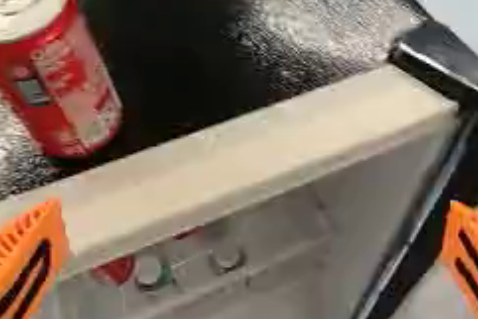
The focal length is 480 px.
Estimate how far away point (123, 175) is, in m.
0.291
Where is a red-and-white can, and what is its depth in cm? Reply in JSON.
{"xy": [18, 20], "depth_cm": 23.0}
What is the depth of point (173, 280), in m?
0.696
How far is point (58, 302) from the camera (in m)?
0.605
